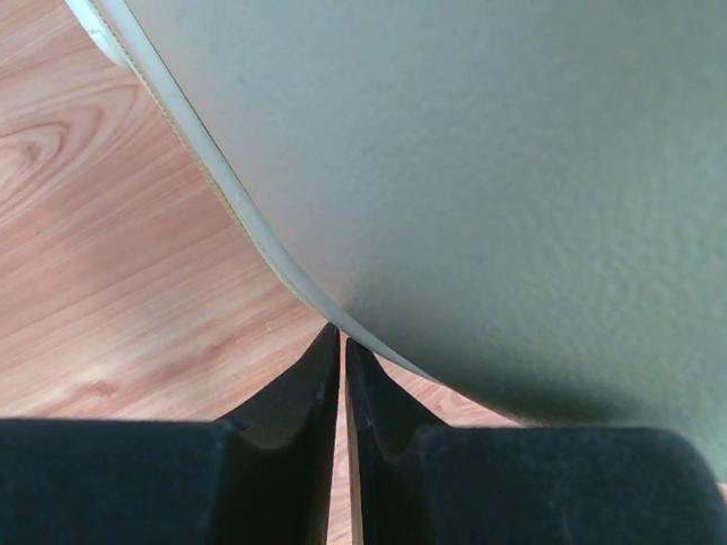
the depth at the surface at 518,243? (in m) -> 0.073 meters
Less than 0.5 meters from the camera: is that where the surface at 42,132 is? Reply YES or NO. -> YES
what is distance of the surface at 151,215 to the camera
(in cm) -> 22.6 centimeters
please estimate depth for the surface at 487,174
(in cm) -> 7.3 centimeters
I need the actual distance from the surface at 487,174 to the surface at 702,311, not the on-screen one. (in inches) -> 1.3 inches
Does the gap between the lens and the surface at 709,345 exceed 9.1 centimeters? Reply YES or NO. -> NO
